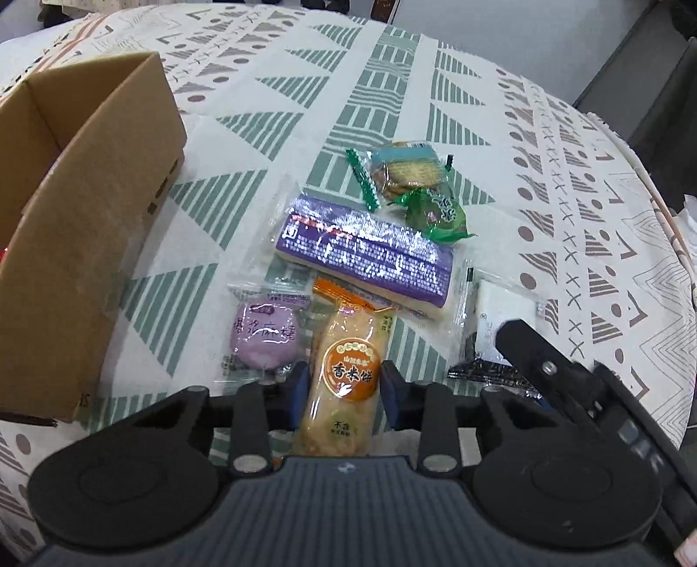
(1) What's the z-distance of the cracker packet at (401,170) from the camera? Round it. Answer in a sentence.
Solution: The cracker packet at (401,170) is at a depth of 22 centimeters.
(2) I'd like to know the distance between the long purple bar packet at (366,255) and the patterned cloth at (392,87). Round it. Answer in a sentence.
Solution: The distance of the long purple bar packet at (366,255) from the patterned cloth at (392,87) is about 23 centimeters.
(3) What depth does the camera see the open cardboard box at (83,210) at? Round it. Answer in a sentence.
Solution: The camera is separated from the open cardboard box at (83,210) by 11 centimeters.
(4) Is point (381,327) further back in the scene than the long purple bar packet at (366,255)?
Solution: nope
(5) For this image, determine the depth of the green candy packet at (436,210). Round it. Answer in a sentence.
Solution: Looking through the camera, the green candy packet at (436,210) is about 20 centimeters away.
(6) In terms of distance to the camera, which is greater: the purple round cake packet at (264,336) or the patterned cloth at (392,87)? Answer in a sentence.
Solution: Ranking the purple round cake packet at (264,336) and the patterned cloth at (392,87) by depth, the farther comes out as the patterned cloth.
